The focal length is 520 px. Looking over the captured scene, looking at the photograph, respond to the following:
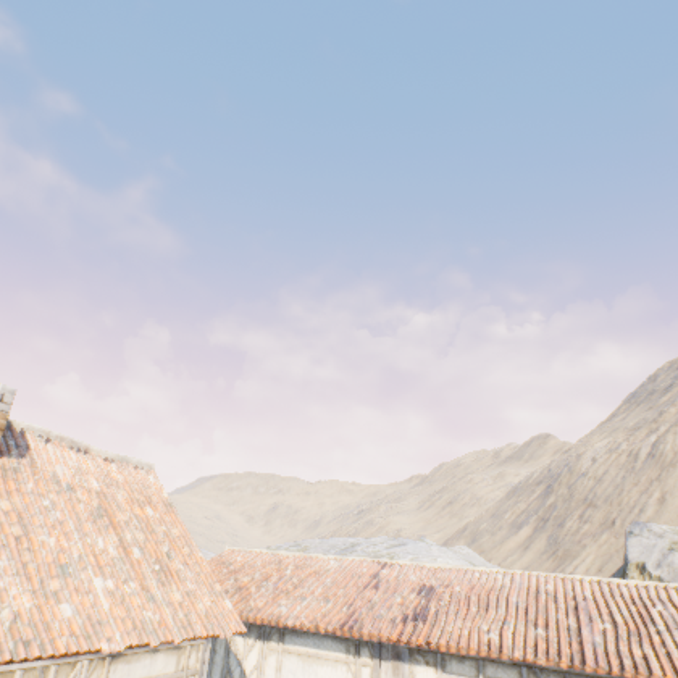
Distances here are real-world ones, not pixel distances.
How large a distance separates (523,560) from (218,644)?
150 feet

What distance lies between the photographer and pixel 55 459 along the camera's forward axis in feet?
29.1

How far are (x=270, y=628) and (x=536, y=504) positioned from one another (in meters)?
57.5

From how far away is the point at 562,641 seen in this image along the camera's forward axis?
9.60 meters

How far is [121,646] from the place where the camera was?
6.75 m

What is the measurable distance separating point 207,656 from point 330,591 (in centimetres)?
427

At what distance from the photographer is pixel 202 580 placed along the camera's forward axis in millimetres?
9720

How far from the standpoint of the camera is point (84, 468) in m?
9.47

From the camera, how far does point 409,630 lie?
10267mm

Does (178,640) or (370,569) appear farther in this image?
(370,569)

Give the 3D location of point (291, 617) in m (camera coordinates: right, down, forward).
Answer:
(-1.08, 6.07, 11.09)

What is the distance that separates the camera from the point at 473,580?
1275 cm

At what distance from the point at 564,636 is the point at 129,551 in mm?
8053

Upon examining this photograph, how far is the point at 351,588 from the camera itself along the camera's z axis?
1256cm

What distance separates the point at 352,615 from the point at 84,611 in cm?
612

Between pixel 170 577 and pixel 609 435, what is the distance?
71957 mm

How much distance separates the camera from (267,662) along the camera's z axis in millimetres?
11453

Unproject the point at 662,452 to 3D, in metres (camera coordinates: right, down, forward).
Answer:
(30.56, 11.01, 51.54)

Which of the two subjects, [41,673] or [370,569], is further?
[370,569]

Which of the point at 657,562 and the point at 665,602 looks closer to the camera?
the point at 665,602

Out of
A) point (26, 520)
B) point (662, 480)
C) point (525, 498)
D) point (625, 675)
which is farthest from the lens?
point (525, 498)

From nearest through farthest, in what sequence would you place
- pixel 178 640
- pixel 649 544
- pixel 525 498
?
pixel 178 640, pixel 649 544, pixel 525 498

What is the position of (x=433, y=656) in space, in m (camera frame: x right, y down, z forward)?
(1.84, 6.38, 10.42)
